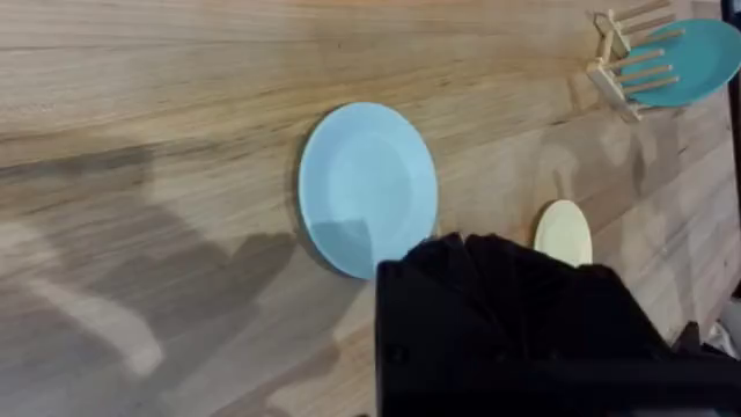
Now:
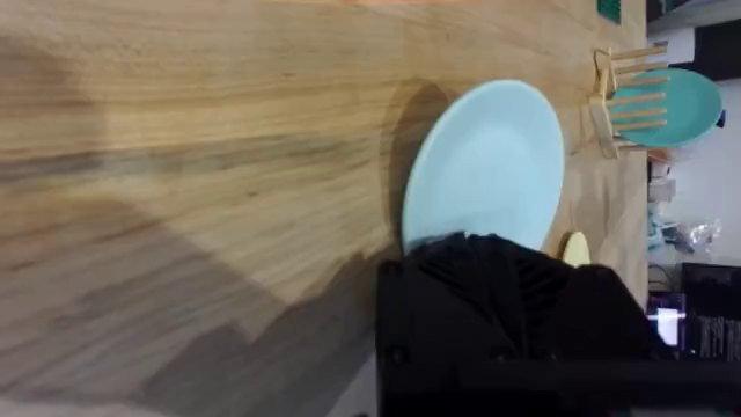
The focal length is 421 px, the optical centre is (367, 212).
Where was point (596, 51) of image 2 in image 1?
[596, 15]
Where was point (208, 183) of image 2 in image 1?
[100, 178]
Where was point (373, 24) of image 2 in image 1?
[246, 52]
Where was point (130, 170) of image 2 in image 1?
[43, 173]
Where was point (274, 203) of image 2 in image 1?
[156, 187]
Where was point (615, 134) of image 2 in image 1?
[627, 98]
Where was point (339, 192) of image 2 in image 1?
[219, 178]
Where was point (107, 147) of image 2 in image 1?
[27, 162]
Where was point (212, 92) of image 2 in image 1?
[99, 121]
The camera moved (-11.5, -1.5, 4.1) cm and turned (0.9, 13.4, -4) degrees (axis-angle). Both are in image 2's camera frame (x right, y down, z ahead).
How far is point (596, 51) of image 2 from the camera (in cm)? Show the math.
In image 1: (596, 15)
Lens distortion: small
Without the rotation = (596, 15) rotated by (-0.9, -13.4, 4) degrees = (491, 52)
Parallax in x = 491 − 596 = -105 px
Pixels from centre = 491 − 367 = 124 px
Depth = (focal length × move right − pixels from centre × move ahead) / parallax = (421 × (-11.5) − 124 × 4.1) / (-105) = (-4841.5 − 508.4) / (-105) = -5349.9 / (-105) = 51.0 cm
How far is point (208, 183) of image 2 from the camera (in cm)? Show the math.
In image 1: (100, 178)
Lens distortion: small
Without the rotation = (100, 178) rotated by (-0.9, -13.4, 4) degrees = (-61, 152)
Parallax in x = -61 − 208 = -269 px
Pixels from centre = -61 − 367 = -428 px
Depth = (focal length × move right − pixels from centre × move ahead) / parallax = (421 × (-11.5) − (-428) × 4.1) / (-269) = (-4841.5 − (-1754.8)) / (-269) = -3086.7 / (-269) = 11.5 cm
